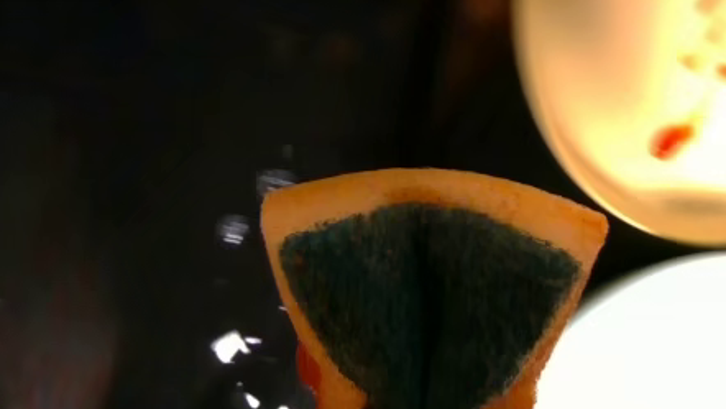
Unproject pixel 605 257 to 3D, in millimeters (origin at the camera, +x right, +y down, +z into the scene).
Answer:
(100, 22, 210)

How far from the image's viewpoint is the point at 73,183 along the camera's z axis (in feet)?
0.700

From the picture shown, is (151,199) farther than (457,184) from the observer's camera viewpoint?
Yes

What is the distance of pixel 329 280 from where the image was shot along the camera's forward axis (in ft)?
0.306

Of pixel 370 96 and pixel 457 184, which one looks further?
pixel 370 96

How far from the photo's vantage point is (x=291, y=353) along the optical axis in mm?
218

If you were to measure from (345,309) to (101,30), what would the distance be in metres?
0.170

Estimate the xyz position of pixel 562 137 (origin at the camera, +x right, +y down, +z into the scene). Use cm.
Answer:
(7.4, -2.5, 19.3)

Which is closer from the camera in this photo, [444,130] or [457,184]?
[457,184]

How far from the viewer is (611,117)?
0.195 metres

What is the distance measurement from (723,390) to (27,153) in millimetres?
296

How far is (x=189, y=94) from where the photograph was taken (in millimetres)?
209

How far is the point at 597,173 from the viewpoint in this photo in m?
0.196

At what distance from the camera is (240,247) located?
21.4 centimetres

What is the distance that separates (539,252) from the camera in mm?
93

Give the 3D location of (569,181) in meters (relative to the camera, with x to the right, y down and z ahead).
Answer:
(0.083, -0.009, 0.207)

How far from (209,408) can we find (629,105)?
20.5 centimetres

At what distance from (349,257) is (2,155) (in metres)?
0.178

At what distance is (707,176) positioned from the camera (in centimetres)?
19.7

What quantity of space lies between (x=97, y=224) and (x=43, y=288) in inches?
1.32

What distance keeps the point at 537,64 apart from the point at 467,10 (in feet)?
0.115
